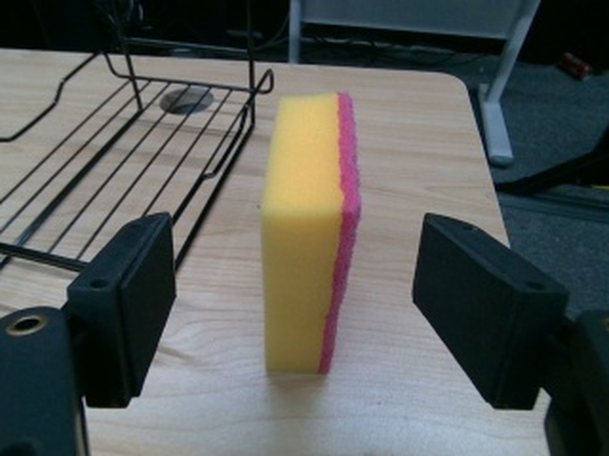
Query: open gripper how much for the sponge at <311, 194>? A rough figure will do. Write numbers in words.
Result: twenty-eight millimetres
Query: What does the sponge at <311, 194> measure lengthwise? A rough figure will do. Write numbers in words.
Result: one hundred twenty-two millimetres
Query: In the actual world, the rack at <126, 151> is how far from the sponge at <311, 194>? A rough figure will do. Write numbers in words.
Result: two hundred forty-six millimetres
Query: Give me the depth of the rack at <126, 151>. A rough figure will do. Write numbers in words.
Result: three hundred thirty millimetres
